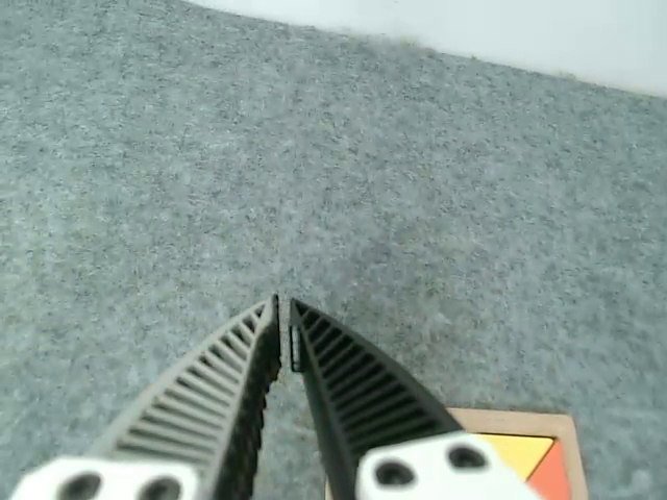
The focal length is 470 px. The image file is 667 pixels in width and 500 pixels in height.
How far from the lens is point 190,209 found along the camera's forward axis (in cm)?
26.6

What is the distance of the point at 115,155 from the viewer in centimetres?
27.3

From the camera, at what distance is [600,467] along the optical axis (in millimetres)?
235

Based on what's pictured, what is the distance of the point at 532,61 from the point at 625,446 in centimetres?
28.9

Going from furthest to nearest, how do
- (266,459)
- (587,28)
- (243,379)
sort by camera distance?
(587,28) → (266,459) → (243,379)

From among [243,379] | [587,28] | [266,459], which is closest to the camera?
[243,379]

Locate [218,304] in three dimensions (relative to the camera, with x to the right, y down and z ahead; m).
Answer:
(-0.059, 0.027, 0.241)

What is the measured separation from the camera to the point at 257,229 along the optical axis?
0.876 ft

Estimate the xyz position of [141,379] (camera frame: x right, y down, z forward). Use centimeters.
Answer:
(-8.8, 5.9, 21.8)

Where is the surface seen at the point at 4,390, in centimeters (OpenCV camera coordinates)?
(-14.5, 6.1, 20.7)

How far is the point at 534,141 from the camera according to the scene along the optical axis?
13.33 inches

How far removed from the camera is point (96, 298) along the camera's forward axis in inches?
9.16

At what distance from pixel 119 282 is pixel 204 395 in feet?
0.552

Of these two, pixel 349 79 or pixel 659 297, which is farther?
pixel 349 79

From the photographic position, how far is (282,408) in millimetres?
222

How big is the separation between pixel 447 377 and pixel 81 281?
191 millimetres

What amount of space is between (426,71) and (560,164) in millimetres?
118

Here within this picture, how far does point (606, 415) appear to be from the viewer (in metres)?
0.248

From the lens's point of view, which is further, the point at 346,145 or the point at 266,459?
the point at 346,145

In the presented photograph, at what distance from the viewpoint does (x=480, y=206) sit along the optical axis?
0.302 m

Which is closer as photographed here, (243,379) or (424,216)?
(243,379)

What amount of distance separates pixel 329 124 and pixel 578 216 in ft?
0.576

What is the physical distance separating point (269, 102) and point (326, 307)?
0.488 ft
